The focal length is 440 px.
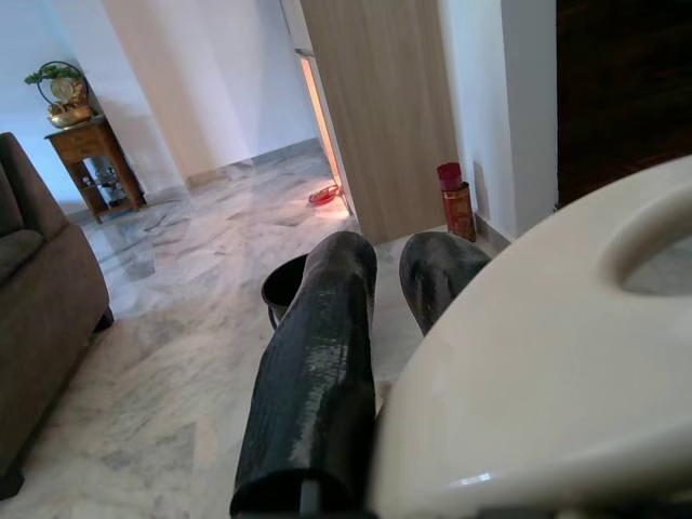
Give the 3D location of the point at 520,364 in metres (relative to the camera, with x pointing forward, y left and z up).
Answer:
(0.069, -0.027, -0.017)

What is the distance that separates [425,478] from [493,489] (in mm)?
12

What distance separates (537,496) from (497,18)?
4.028ft

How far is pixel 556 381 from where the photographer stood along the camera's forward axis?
6.2 cm

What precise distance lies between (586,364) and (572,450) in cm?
1.2

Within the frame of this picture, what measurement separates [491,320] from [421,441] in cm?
2.5

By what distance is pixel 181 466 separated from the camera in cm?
107.9

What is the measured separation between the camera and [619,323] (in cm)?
6.2

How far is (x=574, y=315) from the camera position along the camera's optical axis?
6.8cm

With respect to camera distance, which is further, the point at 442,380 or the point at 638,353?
the point at 442,380

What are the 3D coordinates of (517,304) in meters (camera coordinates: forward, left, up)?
(0.079, -0.031, -0.009)

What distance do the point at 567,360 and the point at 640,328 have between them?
0.41 inches

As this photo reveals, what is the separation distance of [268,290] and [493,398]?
1.164m

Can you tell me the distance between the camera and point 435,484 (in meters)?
0.068

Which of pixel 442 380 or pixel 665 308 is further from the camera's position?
pixel 442 380

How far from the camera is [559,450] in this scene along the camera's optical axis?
2.20 inches

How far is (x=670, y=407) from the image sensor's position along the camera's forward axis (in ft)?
0.167

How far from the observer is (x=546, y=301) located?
74mm

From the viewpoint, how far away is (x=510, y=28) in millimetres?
1053

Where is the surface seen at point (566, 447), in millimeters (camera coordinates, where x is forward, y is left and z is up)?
(56, -28, -25)
